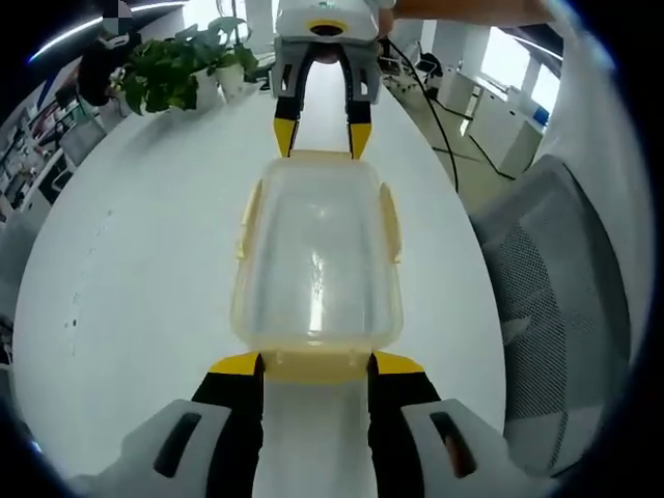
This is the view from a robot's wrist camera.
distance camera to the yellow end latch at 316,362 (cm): 11
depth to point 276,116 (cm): 18
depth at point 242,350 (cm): 17
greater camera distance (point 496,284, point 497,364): point 496,284
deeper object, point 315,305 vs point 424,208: point 424,208
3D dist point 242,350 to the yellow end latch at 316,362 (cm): 10
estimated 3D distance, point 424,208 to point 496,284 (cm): 15
